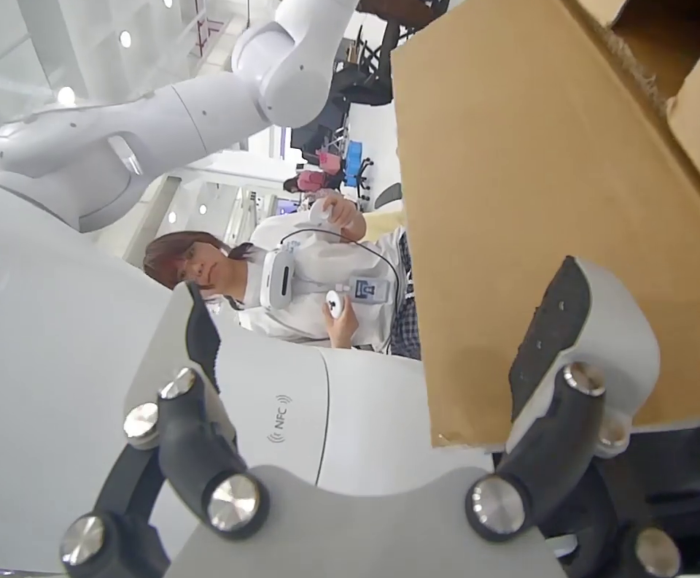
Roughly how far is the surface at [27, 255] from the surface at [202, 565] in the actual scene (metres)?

0.29

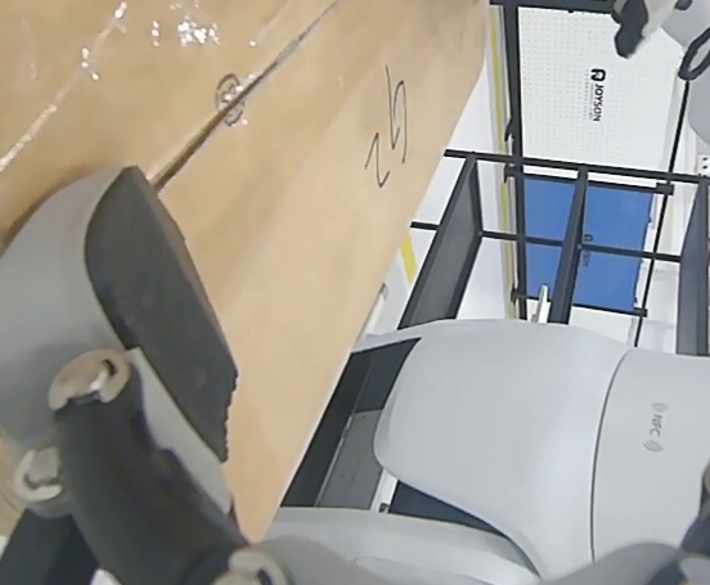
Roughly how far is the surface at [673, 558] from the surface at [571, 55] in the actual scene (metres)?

3.58

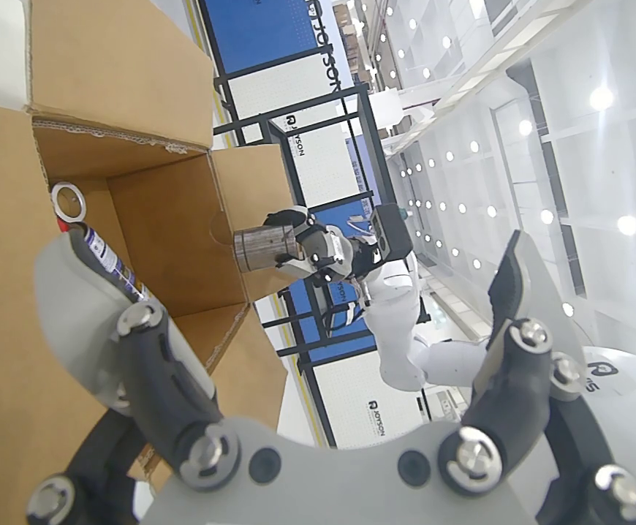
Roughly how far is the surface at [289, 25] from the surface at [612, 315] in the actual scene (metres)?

5.34

